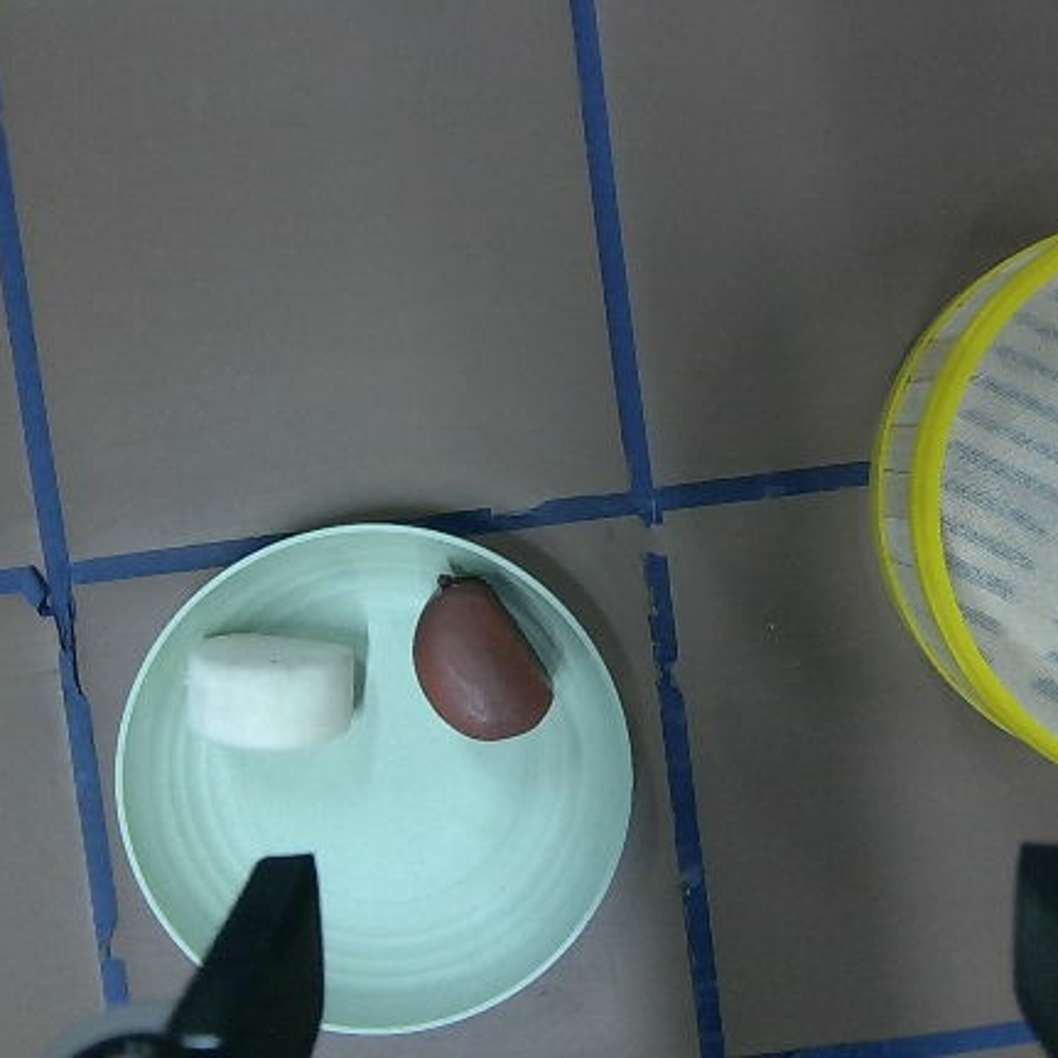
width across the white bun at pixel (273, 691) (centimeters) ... 4.4
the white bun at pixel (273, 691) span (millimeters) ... 65
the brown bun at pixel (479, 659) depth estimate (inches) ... 17.2
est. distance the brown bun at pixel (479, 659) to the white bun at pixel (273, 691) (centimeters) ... 8.7
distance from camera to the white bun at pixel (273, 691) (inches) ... 18.0
